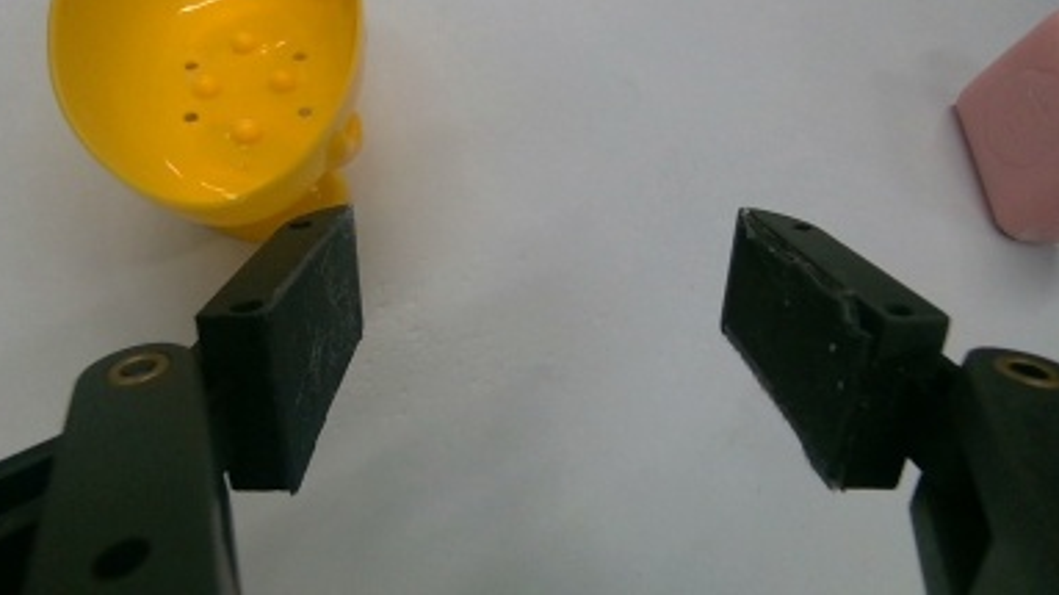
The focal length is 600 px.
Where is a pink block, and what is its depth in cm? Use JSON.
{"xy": [1032, 125], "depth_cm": 22.0}
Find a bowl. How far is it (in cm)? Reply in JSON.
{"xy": [211, 70], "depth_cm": 18.3}
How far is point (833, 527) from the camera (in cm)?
16.6
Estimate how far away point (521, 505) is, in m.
0.16
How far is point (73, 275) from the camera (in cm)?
16.9
